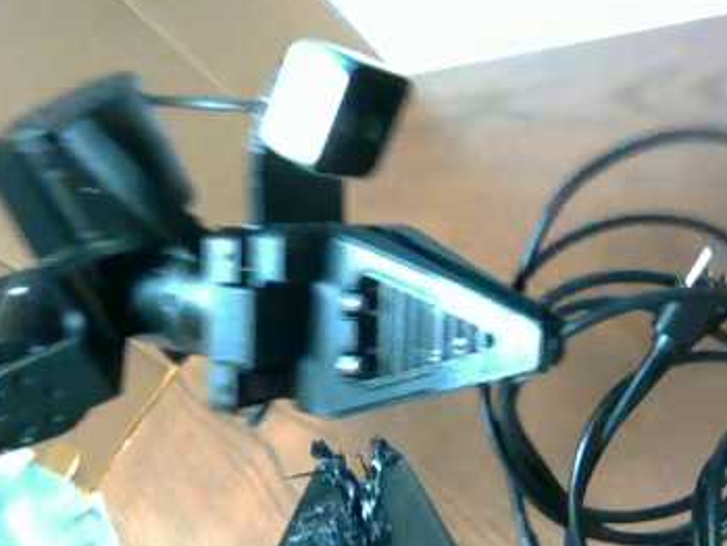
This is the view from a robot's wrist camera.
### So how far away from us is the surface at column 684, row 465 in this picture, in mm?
413 millimetres

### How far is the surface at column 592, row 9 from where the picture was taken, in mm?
744 millimetres

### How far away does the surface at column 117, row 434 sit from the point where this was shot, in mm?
989 millimetres

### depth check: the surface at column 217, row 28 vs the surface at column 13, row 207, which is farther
The surface at column 217, row 28

